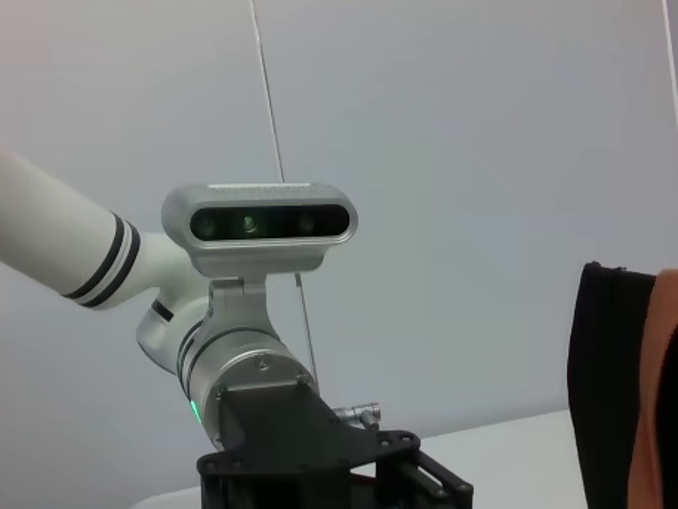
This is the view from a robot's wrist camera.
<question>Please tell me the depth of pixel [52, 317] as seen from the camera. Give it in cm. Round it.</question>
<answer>Around 82 centimeters</answer>
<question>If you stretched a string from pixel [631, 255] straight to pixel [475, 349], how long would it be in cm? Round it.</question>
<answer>Around 19 centimeters</answer>
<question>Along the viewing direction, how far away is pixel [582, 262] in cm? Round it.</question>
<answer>Around 90 centimeters</answer>
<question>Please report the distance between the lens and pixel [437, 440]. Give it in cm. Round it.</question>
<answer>Around 85 centimeters</answer>
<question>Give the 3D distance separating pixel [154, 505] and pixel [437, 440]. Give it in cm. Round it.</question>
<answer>Around 27 centimeters</answer>
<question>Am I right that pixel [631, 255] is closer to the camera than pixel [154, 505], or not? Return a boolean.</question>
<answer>False</answer>
